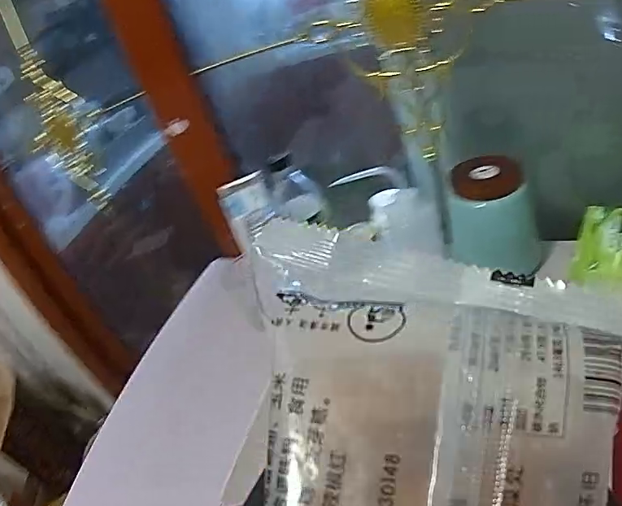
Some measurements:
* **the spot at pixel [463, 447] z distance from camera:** 7.6 cm
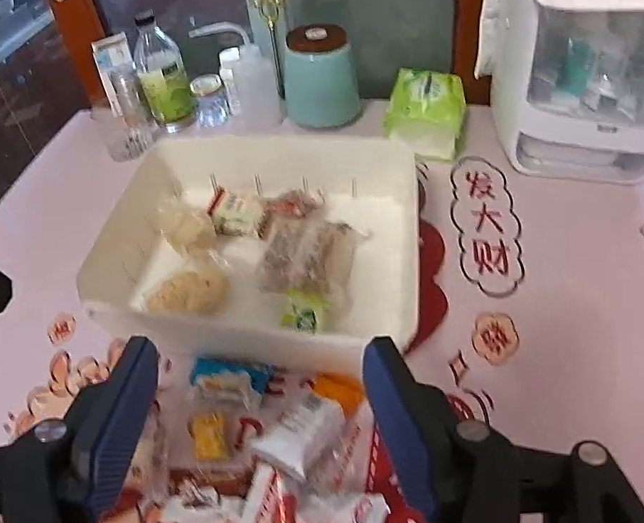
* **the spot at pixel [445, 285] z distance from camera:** 44.5 cm
